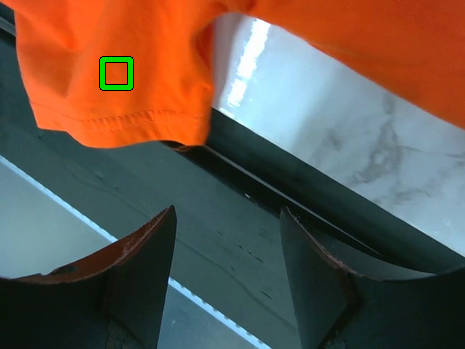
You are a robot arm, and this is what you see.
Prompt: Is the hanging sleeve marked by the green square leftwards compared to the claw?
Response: yes

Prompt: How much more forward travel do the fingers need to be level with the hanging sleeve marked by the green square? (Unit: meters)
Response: Close to 0.053 metres.

